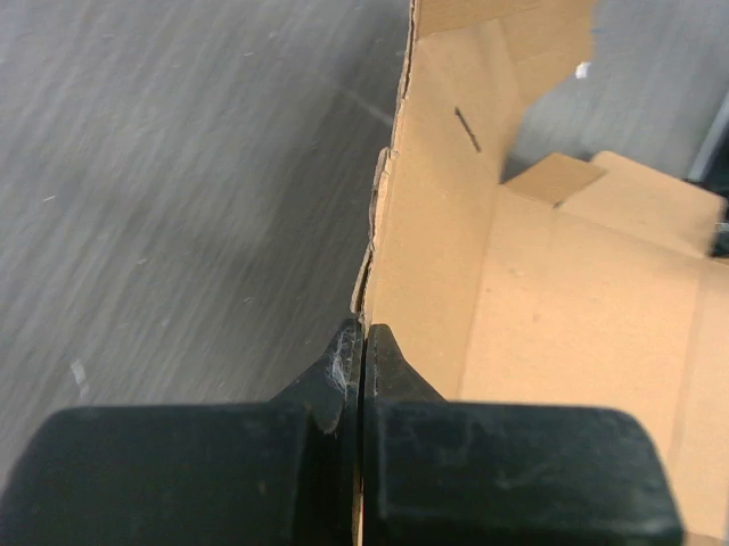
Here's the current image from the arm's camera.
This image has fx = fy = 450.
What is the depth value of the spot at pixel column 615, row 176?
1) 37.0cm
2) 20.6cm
1) 37.0cm

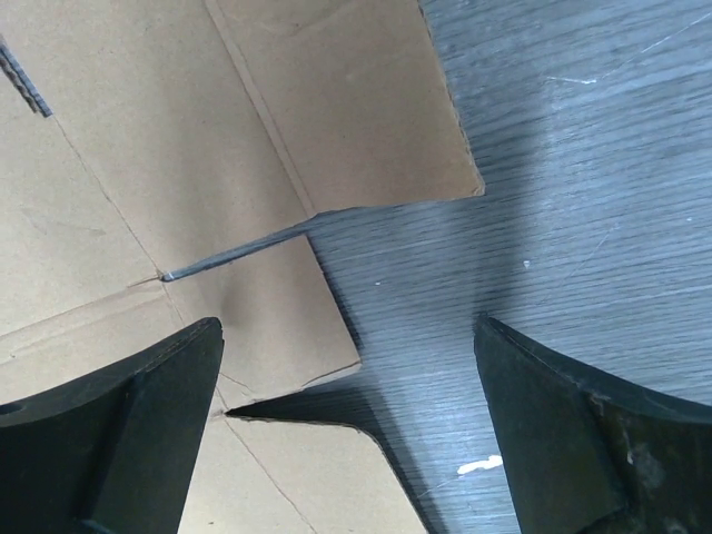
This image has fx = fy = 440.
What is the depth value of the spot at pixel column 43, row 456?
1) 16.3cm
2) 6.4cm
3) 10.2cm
2) 6.4cm

